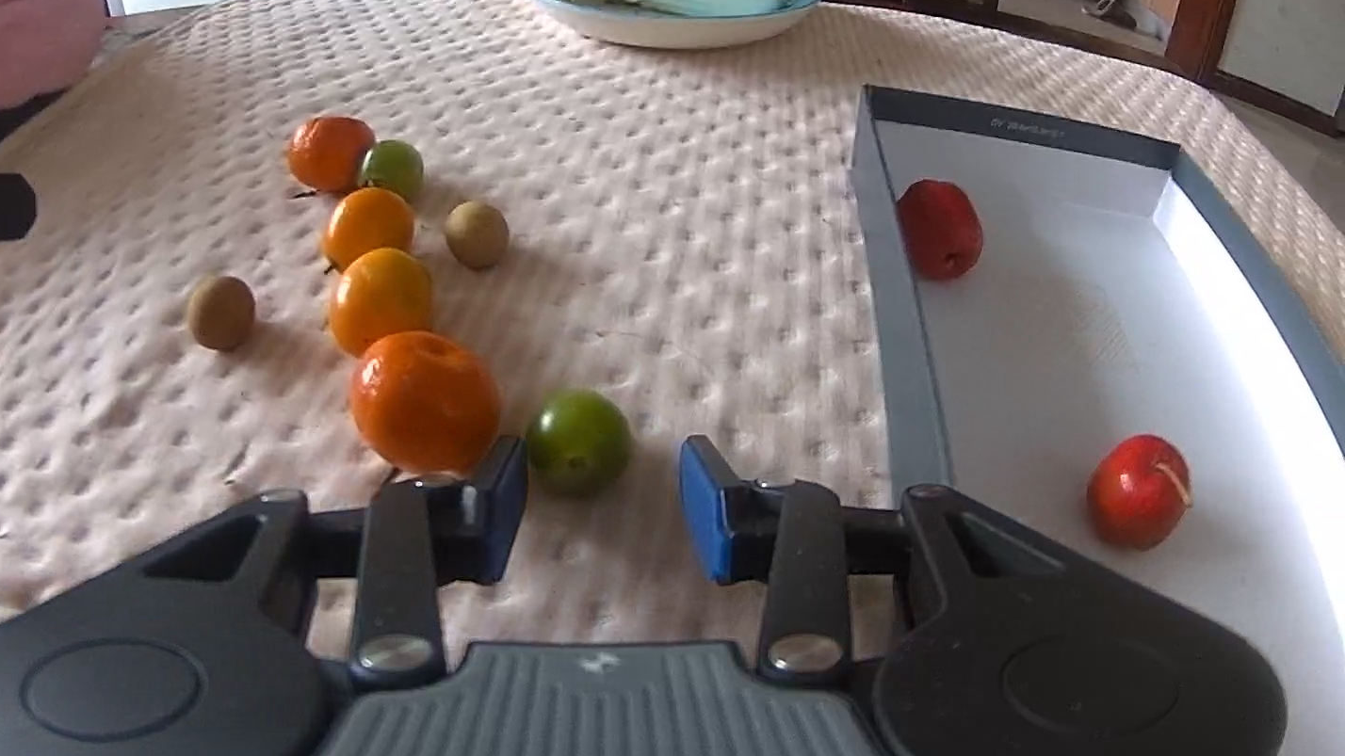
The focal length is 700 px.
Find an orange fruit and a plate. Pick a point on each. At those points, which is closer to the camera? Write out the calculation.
Orange fruit: pixel (427, 406), depth ≈ 16.4 cm
Plate: pixel (630, 27), depth ≈ 37.8 cm
Comparison: 16.4 < 37.8
Closer to the camera: orange fruit
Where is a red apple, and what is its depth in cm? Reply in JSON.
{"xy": [1138, 486], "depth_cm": 13.2}
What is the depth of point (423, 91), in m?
0.370
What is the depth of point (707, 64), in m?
0.389
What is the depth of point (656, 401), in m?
0.199
